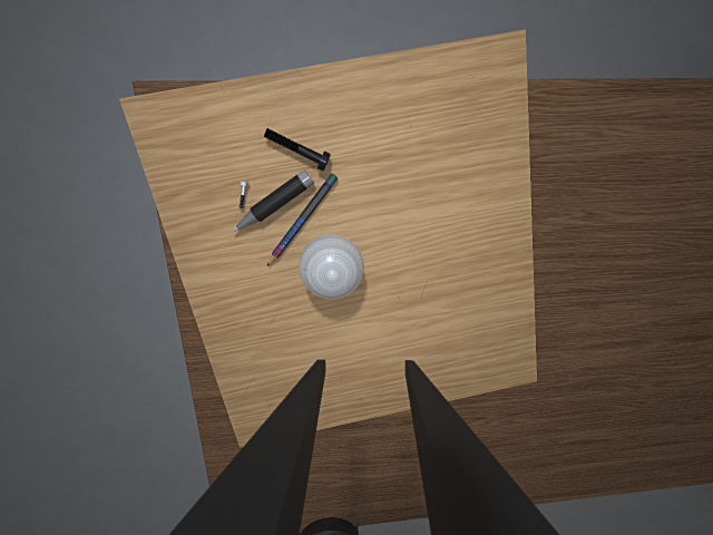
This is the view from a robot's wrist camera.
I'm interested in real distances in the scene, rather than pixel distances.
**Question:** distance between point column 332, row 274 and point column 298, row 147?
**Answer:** 132 mm

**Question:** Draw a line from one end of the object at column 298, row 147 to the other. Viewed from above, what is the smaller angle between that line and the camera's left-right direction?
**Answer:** 25 degrees

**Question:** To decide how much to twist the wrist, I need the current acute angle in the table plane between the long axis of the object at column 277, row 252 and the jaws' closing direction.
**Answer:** 51 degrees

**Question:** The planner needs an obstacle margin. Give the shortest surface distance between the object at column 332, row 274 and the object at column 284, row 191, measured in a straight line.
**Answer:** 48 mm

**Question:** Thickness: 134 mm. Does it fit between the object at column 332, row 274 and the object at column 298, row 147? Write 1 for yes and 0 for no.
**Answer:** 0

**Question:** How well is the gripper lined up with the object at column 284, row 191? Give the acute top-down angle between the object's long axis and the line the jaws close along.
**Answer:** 34 degrees

